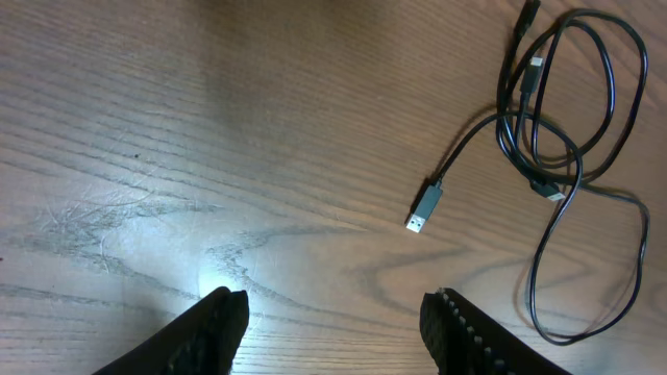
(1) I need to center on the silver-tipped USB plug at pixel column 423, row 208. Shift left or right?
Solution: right
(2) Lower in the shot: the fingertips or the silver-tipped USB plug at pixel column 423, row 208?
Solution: The fingertips are lower in the shot.
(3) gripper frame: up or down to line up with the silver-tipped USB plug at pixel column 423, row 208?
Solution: Move the gripper down.
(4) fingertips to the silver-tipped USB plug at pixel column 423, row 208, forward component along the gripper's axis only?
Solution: 0.163 m in the pointing direction.
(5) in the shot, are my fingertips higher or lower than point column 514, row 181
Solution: In the shot, the fingertips appear lower than point column 514, row 181.
